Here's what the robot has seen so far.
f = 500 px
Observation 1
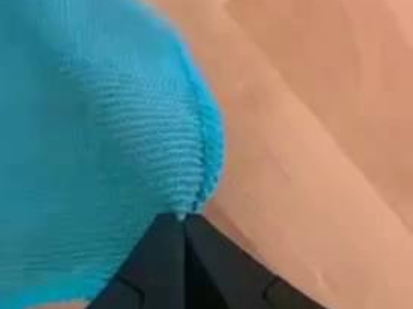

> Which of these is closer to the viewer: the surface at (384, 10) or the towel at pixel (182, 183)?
towel at pixel (182, 183)
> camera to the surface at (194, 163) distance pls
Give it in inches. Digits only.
5.7
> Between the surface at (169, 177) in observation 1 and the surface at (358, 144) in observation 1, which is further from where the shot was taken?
surface at (358, 144) in observation 1
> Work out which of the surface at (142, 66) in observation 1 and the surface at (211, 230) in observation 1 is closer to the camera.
surface at (211, 230) in observation 1
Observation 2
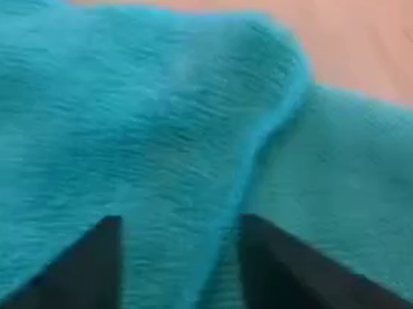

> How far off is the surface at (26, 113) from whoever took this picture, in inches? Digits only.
5.4
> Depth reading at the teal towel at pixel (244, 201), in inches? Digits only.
4.9
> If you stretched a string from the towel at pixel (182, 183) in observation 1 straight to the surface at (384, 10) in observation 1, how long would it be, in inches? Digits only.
4.0
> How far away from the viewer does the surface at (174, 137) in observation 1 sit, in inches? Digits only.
5.7
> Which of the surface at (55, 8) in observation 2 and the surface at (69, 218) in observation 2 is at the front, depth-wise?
surface at (69, 218) in observation 2
